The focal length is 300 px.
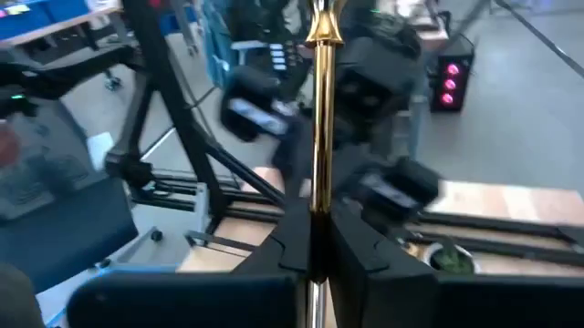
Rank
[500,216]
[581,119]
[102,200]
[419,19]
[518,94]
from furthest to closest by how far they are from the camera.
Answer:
1. [518,94]
2. [581,119]
3. [419,19]
4. [102,200]
5. [500,216]

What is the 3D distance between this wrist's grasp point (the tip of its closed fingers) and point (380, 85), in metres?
0.136

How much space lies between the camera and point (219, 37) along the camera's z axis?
214.5 centimetres

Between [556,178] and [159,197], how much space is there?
214.2cm

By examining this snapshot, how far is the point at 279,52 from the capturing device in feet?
6.086

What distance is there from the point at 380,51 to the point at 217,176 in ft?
1.691

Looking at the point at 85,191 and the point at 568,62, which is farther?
the point at 568,62

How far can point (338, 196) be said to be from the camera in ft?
0.750

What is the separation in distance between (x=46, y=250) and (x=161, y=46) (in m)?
1.112

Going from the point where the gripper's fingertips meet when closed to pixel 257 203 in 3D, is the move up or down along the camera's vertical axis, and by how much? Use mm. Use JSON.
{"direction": "down", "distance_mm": 82}

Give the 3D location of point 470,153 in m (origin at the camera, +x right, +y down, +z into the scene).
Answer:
(1.234, -0.057, 2.020)

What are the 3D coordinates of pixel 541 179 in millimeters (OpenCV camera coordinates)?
(1490, 108, 1742)

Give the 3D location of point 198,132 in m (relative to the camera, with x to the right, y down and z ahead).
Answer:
(-0.181, -0.057, 0.580)

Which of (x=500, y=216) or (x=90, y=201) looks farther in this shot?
(x=90, y=201)

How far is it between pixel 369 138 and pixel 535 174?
2.101m

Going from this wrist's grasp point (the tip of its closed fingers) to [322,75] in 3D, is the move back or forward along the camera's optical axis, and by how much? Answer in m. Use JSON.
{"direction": "back", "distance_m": 0.020}

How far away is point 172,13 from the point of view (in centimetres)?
446.0

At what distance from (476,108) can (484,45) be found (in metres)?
1.465

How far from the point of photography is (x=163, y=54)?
498 mm

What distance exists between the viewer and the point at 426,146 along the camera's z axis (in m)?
2.160

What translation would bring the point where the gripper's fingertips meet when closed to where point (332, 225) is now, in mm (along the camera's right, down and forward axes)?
(1, 0, -24)

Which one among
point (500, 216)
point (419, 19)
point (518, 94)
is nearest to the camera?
point (500, 216)

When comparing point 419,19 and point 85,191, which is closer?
point 85,191

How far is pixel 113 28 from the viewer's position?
3.556m

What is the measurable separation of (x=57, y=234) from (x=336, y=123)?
1416 millimetres

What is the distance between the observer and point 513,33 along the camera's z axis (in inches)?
137.70

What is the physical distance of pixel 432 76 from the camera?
2316 millimetres
